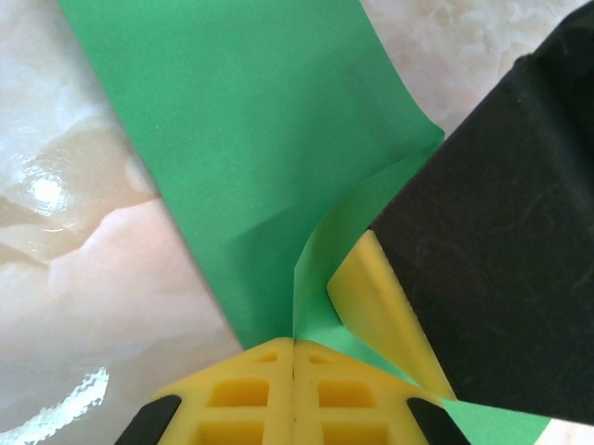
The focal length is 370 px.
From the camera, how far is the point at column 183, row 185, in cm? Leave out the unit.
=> 9.9
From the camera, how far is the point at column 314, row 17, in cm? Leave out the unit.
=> 12.9
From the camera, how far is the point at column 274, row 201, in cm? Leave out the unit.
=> 10.6
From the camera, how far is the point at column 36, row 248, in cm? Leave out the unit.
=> 8.6
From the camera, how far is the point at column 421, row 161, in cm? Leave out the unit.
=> 12.8
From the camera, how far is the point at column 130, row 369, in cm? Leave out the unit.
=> 8.6
